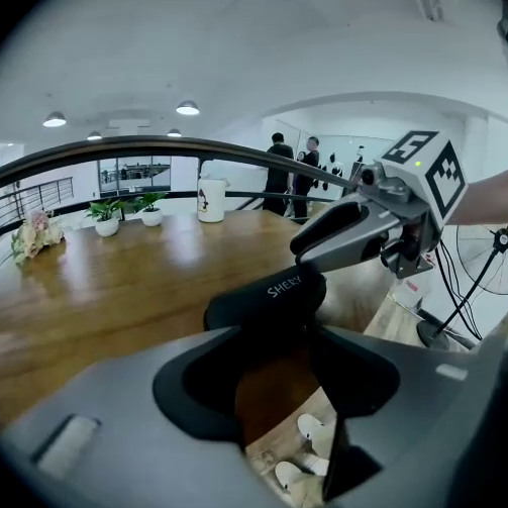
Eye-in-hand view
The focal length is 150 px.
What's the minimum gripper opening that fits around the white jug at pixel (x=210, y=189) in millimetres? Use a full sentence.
Edge to edge, the white jug at pixel (x=210, y=189) spans 74 millimetres.

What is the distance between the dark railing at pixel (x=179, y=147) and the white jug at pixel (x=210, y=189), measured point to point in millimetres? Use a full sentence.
As the crow flies, the dark railing at pixel (x=179, y=147) to the white jug at pixel (x=210, y=189) is 283 millimetres.

